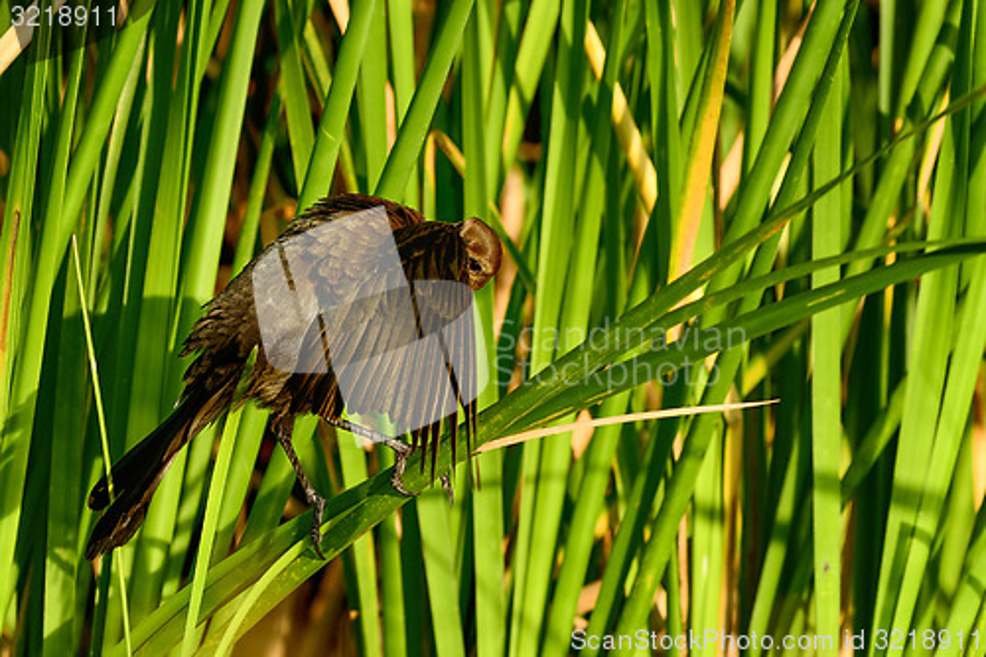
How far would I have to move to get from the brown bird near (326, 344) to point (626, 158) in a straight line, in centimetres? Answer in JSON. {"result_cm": 32.8}
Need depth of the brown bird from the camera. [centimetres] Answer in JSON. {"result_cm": 73.3}
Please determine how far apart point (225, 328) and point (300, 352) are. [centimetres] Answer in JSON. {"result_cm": 5.3}
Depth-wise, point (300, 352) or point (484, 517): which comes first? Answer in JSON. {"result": "point (300, 352)"}
